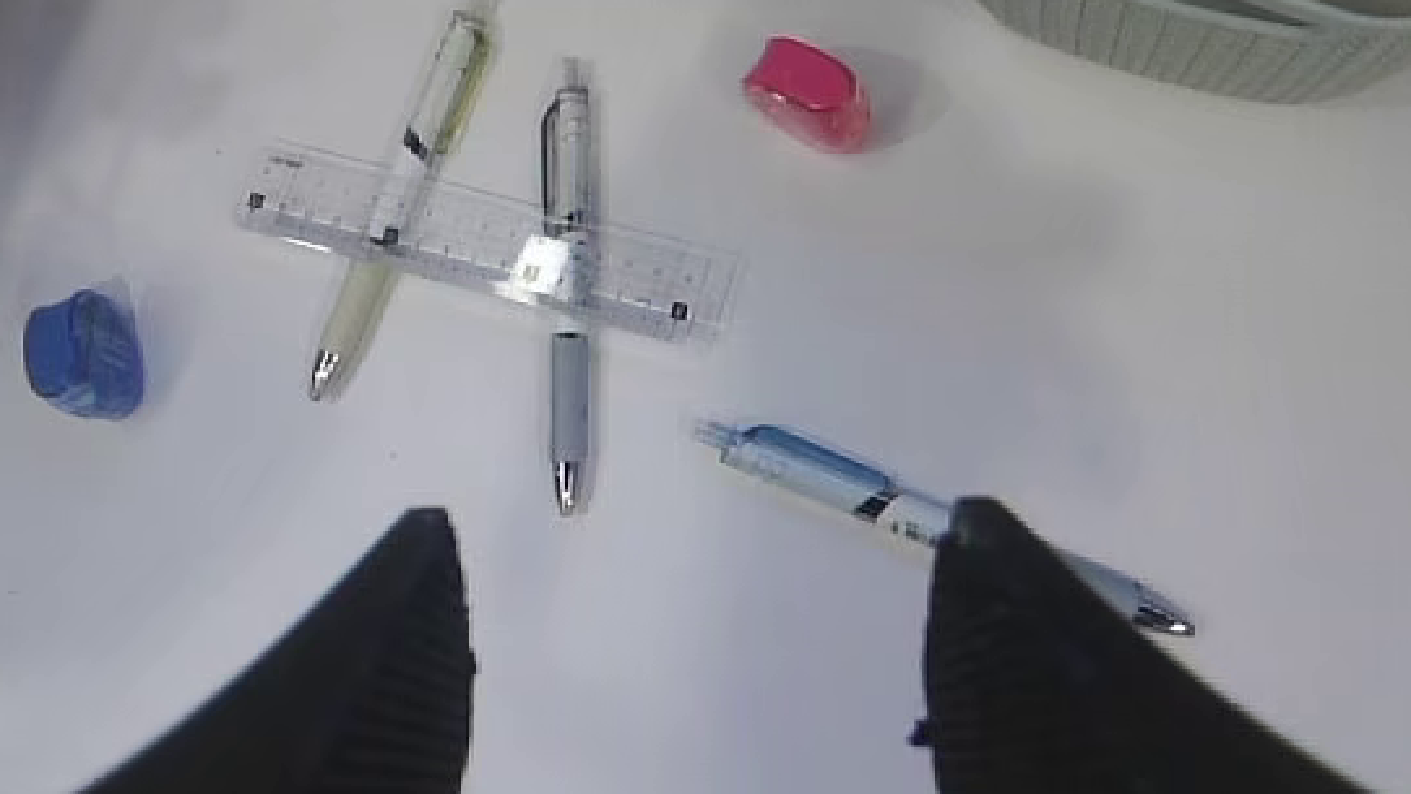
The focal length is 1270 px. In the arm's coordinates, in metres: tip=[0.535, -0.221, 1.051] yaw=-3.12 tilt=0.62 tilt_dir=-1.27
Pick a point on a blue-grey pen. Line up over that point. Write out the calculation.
Blue-grey pen: at (766, 451)
Spot straight below the gripper: (847, 497)
Offset right in the image ~ -0.024 m
Offset up in the image ~ 0.014 m
Image right, in the arm's axes = (cos(yaw), sin(yaw)) = (cos(-3.12), sin(-3.12)) = (-1.000, -0.022)
Image up, in the arm's axes = (-sin(yaw), cos(yaw)) = (0.022, -1.000)
Move = offset right * image right + offset up * image up = -0.024 * (-1.000, -0.022) + 0.014 * (0.022, -1.000) = (0.024, -0.013) m
New position = tip + move = (0.535, -0.221) + (0.024, -0.013) = (0.559, -0.234) m
Distance to move = sqrt(0.024**2 + (-0.013)**2) = 0.027 m
Lined up before moving (within 0.02 m)? 0.027 >= 0.02, so no
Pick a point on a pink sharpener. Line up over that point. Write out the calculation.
Pink sharpener: at (803, 87)
Spot straight below the gripper: (847, 497)
Offset right in the image ~ -0.008 m
Offset up in the image ~ 0.120 m
Image right, in the arm's axes = (cos(yaw), sin(yaw)) = (cos(-3.12), sin(-3.12)) = (-1.000, -0.022)
Image up, in the arm's axes = (-sin(yaw), cos(yaw)) = (0.022, -1.000)
Move = offset right * image right + offset up * image up = -0.008 * (-1.000, -0.022) + 0.120 * (0.022, -1.000) = (0.011, -0.120) m
New position = tip + move = (0.535, -0.221) + (0.011, -0.120) = (0.546, -0.341) m
Distance to move = sqrt(0.011**2 + (-0.120)**2) = 0.121 m
Lined up before moving (within 0.02 m)? 0.121 >= 0.02, so no
